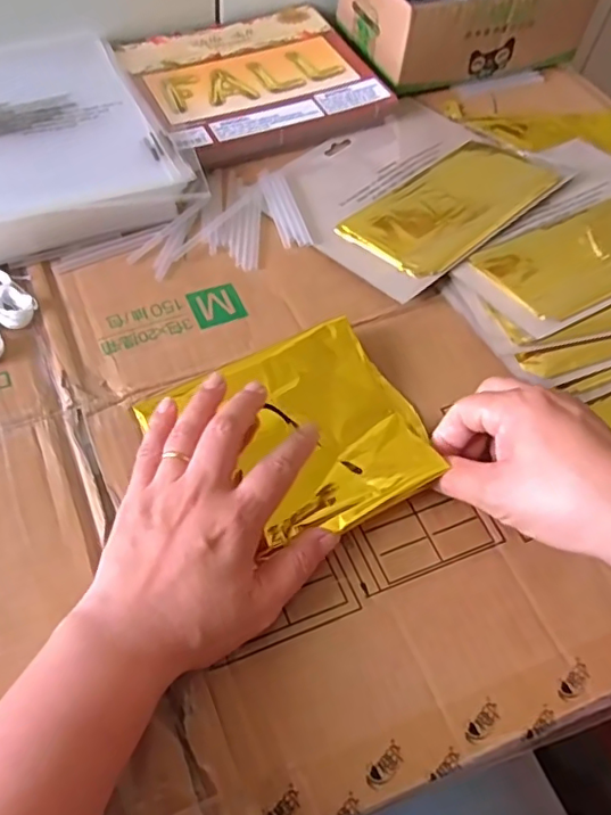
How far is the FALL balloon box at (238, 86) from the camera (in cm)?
54.1
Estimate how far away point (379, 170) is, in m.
0.47
